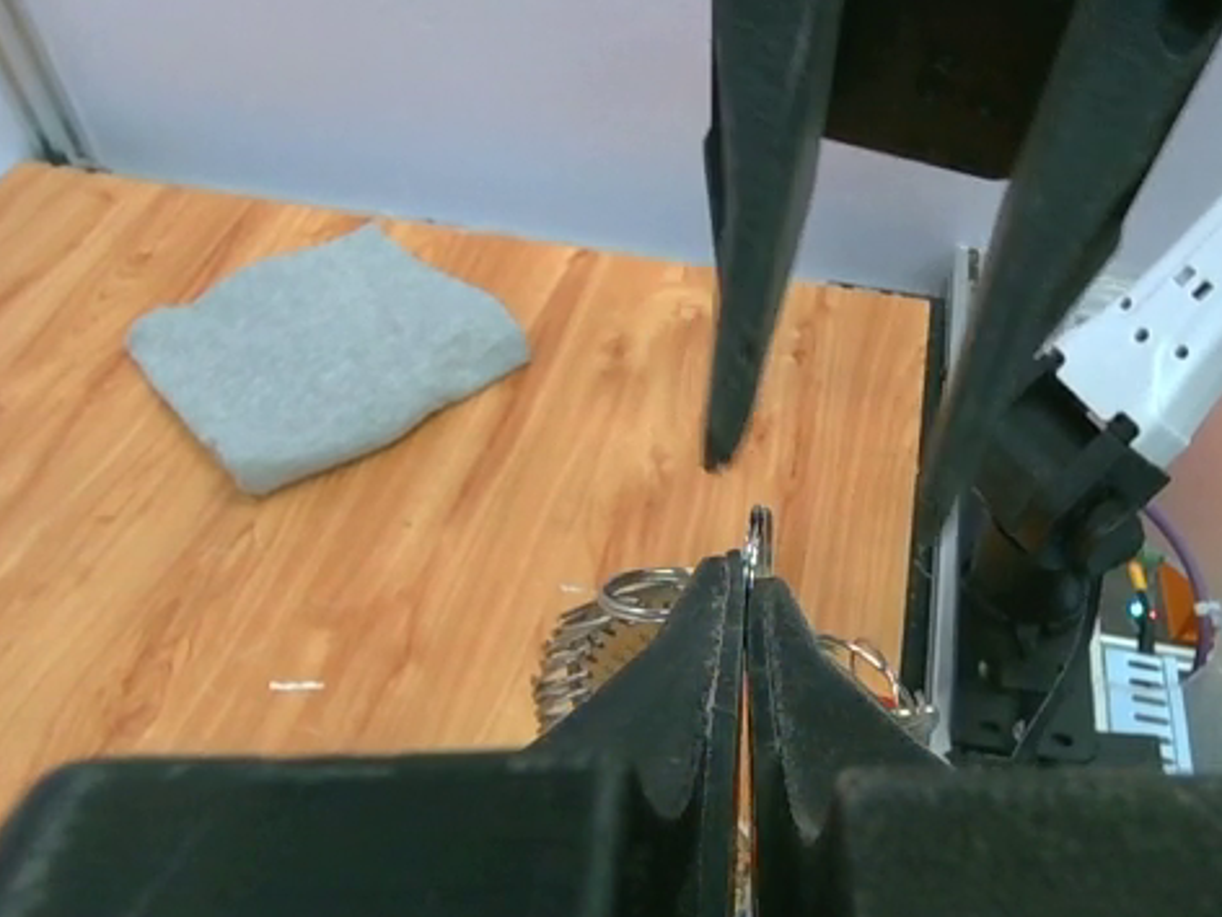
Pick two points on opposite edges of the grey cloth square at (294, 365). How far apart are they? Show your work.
True size ≈ 18.8 cm
Edge pixels: (182, 419), (465, 285)
Size in pixels = √((465 − 182)² + (419 − 285)²) = 313 px
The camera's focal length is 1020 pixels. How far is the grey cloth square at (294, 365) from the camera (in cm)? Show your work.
Depth = focal length × true size ÷ size in pixels = 1020 × 18.8 ÷ 313 = 61.3 cm
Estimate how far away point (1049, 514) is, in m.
0.44
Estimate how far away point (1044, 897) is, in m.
0.03
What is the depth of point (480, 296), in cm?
65.8
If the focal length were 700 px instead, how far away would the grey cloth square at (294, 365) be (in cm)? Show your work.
Depth = focal length × true size ÷ size in pixels = 700 × 18.8 ÷ 313 = 42.0 cm
